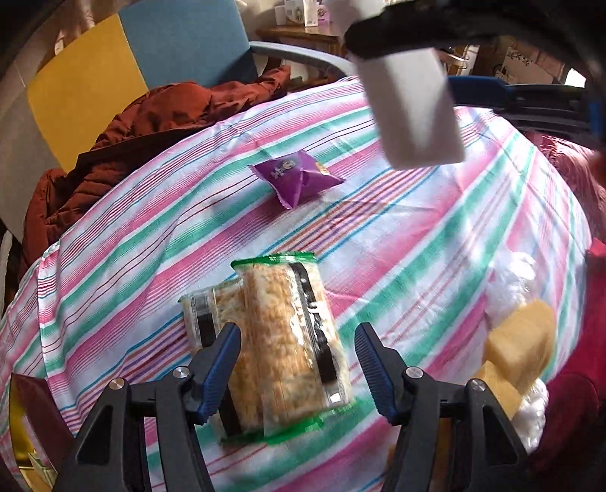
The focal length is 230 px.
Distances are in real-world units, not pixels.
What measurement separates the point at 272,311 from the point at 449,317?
12.7cm

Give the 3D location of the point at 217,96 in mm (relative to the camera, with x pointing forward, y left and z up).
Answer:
(330, 148, 311)

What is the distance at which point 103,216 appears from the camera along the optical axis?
0.202 metres

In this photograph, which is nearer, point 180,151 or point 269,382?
point 269,382

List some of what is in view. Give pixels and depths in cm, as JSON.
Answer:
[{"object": "purple snack packet", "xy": [293, 179], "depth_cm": 16.9}, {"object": "rust-brown jacket", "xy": [144, 128], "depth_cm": 27.5}, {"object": "striped cloth", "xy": [435, 242], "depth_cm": 16.9}]

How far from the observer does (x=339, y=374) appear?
11.8cm

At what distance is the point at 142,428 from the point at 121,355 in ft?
0.383

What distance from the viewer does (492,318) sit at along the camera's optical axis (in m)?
0.136

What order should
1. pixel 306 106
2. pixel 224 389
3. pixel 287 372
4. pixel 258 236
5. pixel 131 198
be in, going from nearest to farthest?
pixel 224 389 < pixel 287 372 < pixel 258 236 < pixel 131 198 < pixel 306 106

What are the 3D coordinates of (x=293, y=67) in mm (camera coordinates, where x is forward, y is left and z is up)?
(911, 24, 1044)

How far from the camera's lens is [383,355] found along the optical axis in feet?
0.279

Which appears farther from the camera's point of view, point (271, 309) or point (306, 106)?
point (306, 106)

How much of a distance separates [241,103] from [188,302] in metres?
0.317

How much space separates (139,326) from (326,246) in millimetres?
159

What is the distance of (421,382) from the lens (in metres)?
0.067

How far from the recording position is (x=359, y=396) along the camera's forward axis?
0.126 metres

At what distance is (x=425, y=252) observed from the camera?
167 mm

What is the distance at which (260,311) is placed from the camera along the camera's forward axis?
0.121 metres
